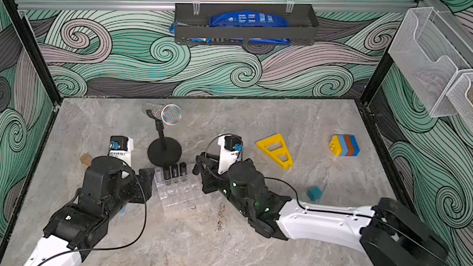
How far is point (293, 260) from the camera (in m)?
0.857
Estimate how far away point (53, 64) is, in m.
1.159
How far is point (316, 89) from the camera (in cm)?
126.0
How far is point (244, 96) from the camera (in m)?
1.279
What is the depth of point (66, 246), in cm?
50.4
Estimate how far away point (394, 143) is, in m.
1.114
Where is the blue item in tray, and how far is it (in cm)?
(240, 19), 94.5 cm
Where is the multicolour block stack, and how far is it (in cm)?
(339, 144), 106.5 cm
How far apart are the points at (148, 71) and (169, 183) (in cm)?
45.4
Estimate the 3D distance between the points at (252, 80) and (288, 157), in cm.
33.8
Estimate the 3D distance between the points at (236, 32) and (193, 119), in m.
0.372
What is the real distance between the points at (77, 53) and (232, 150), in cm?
71.1
